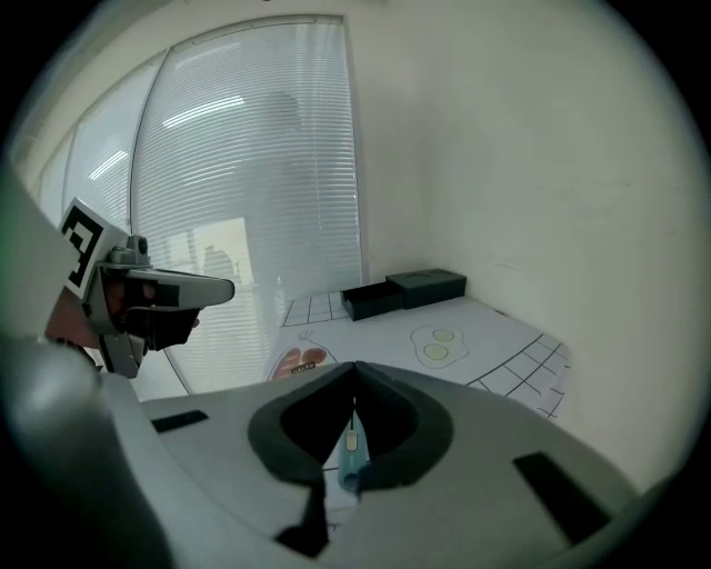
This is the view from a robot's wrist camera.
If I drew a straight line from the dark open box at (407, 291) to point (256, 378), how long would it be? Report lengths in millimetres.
Approximately 824 mm
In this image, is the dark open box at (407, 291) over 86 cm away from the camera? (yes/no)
No
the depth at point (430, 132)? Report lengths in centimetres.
Approximately 49.0 cm
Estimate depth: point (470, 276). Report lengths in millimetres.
Approximately 481 mm
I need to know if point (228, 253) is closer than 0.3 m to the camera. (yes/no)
No
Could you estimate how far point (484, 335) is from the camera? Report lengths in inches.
Approximately 12.1 in
